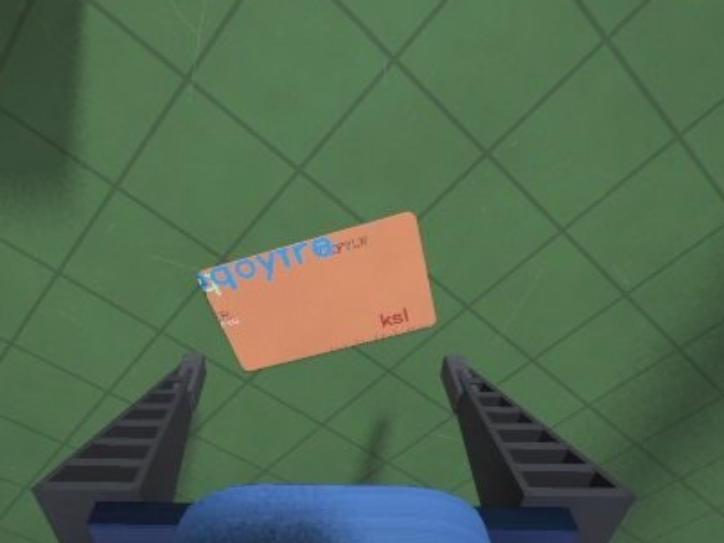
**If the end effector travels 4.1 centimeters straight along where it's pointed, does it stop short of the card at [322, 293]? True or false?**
false

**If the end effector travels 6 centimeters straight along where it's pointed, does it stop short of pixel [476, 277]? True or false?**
false

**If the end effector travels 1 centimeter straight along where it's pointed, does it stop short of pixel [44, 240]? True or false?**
true

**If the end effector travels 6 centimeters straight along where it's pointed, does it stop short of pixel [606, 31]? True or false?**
false

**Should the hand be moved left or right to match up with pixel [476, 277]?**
It's right for pixel [476, 277].

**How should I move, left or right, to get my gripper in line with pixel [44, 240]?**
For pixel [44, 240], it's left.

